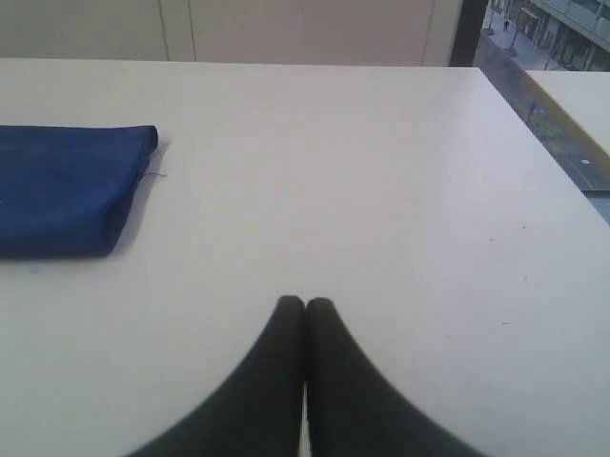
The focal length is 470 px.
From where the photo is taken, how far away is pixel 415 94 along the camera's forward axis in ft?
2.05

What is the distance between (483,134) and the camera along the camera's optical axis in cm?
53.5

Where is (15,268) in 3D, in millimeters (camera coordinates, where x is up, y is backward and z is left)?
(-45, -352, 214)

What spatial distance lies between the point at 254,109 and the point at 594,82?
52.7 centimetres

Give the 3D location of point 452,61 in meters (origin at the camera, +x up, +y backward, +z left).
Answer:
(0.299, -0.961, -0.302)

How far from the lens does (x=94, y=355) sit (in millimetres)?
293

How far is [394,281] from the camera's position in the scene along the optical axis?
0.35 meters

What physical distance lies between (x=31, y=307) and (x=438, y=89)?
1.753 ft

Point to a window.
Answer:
[548, 57]

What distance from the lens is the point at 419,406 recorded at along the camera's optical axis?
26.8cm

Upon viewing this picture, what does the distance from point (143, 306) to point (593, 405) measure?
28.4 cm

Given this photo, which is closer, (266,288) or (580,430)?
(580,430)

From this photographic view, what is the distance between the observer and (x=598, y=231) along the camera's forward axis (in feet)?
1.31

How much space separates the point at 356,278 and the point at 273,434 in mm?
290

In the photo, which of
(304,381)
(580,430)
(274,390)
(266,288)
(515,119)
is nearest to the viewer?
(274,390)

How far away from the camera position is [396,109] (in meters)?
0.59

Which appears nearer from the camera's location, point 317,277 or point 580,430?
point 580,430

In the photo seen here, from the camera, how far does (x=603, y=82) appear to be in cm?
72.3
